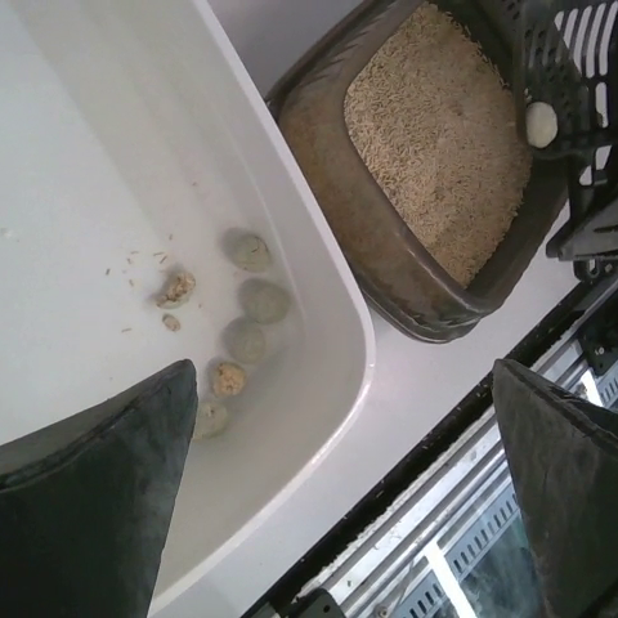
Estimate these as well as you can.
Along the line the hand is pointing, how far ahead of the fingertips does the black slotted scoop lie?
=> 30.2 cm.
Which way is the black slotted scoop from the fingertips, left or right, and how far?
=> Right by 17.3 cm.
